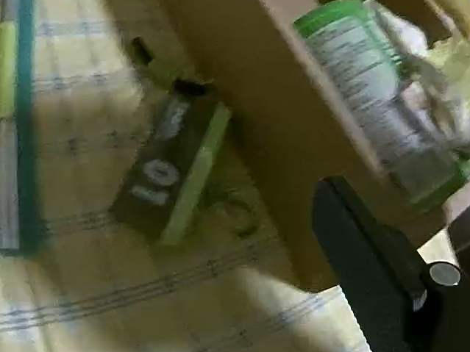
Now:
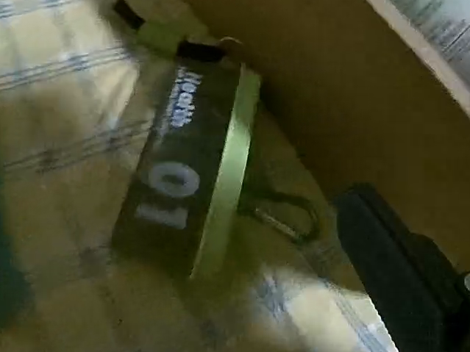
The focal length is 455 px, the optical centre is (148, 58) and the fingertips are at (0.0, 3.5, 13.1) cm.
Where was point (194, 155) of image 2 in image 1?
[177, 158]
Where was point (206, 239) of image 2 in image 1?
[174, 219]
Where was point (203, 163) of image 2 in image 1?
[181, 166]
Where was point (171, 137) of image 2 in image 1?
[162, 144]
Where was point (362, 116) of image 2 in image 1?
[296, 153]
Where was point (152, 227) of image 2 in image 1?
[141, 201]
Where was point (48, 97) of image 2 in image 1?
[77, 100]
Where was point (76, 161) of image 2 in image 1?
[92, 149]
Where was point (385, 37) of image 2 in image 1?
[317, 103]
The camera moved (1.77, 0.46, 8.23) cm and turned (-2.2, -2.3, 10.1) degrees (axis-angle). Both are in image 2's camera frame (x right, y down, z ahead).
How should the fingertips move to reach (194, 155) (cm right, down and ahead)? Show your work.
Same point in image 1: (177, 158)
Lens distortion: small
Without the rotation = (177, 158) rotated by (2.2, 2.3, -10.1) degrees = (211, 132)
Disparity in y = 132 − 155 = -23 px
Pixels from centre = 132 − 58 = 74 px
Depth = (focal length × move down − pixels from centre × move ahead) / disparity = (455 × 0.46 − 74 × 8.23) / (-23) = (209.3 − 609.02) / (-23) = -399.72 / (-23) = 17.4 cm
Right of the camera = (x − centre x) × depth / focal length = (194 − 148) × 17.4 / 455 = 1.8 cm
Down from the camera = (y − centre y) × depth / focal length = (155 − 58) × 17.4 / 455 = 3.7 cm
Offset = (right, down, depth) − fingertips = (1.8, 3.7, 17.4) − (0.0, 3.5, 13.1) = (1.8, 0.2, 4.3) cm
Between the fingers? no
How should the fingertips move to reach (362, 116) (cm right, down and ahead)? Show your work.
Same point in image 1: (296, 153)
Lens distortion: too large to triangulate
Depth by eye ≈ 17.2 cm
Right of the camera ≈ 8.9 cm
Down from the camera ≈ 2.4 cm
Offset = (right, down, depth) − fingertips = (8.9, 2.4, 17.2) − (0.0, 3.5, 13.1) = (8.9, -1.1, 4.1) cm
Between the fingers? no
